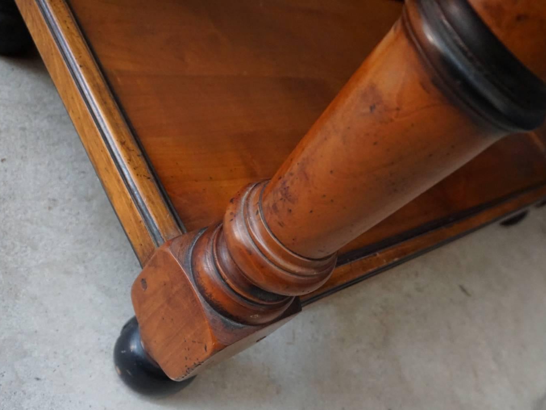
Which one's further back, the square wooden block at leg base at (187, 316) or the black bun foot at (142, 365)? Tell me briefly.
The black bun foot is deeper.
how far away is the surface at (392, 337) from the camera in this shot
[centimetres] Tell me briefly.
76.3 centimetres, roughly.
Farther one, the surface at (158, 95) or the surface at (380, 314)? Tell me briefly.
The surface at (380, 314) is further away.
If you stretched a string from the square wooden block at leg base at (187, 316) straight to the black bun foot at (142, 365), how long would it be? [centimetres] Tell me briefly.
Looks like 10.5 centimetres.
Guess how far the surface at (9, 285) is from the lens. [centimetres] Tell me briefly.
Looks like 58.9 centimetres.
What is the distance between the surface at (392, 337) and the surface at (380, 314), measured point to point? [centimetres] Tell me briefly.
Roughly 2.8 centimetres.
